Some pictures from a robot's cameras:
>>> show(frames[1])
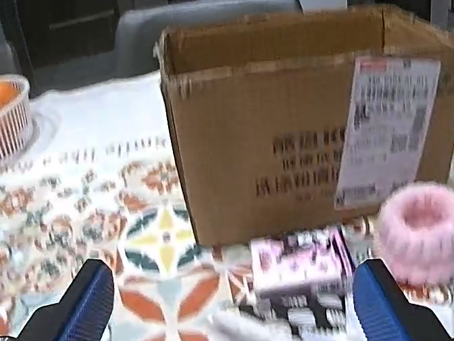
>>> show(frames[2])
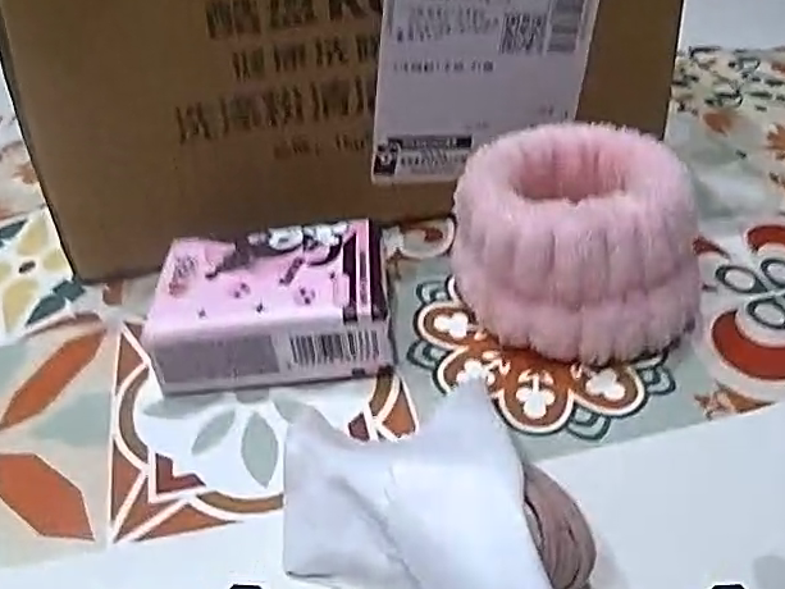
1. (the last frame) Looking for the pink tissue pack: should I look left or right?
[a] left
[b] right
a
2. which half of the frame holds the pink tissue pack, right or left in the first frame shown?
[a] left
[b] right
b
